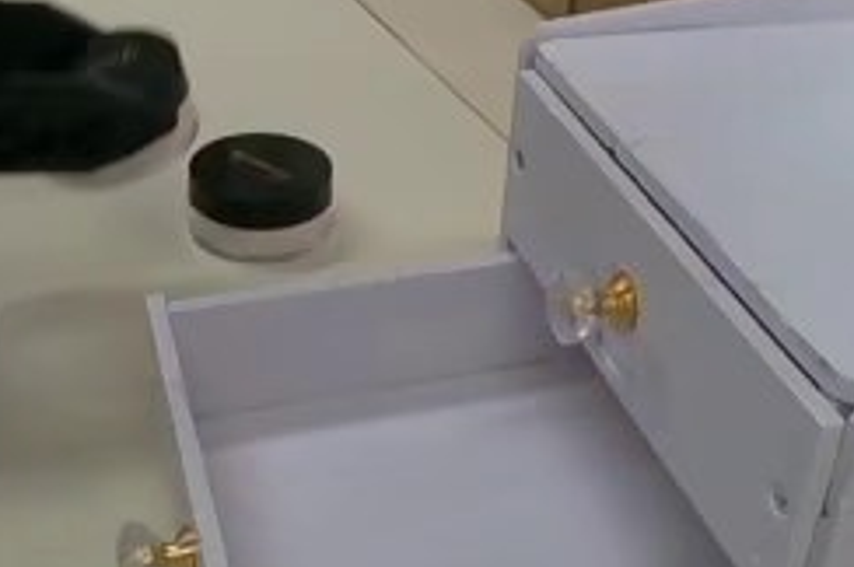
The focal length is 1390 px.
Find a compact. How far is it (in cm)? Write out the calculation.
Position in the image: (260, 190)
Opposite edges: (190, 197), (330, 197)
Size in the image = 330 − 190 = 140 px
True size ≈ 4.8 cm
Distance = focal length × true size / size in the image = 1390 × 4.8 / 140 = 47.7 cm
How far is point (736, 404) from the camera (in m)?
0.262
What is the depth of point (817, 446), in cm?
23.7
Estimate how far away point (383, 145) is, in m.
0.558
